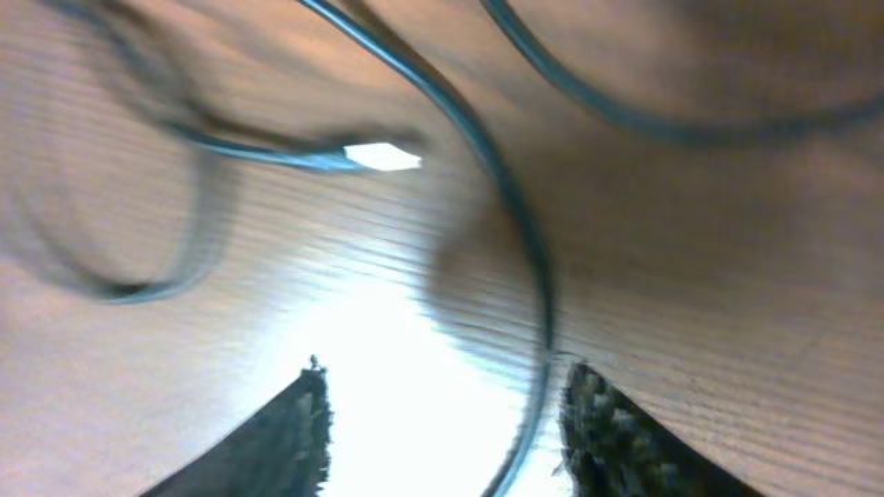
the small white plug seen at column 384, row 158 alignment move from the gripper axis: Left: 16 mm, up: 39 mm.
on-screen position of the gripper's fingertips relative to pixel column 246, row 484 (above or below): Above.
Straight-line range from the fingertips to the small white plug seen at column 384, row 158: 75 mm.
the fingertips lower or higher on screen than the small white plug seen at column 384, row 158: Lower.
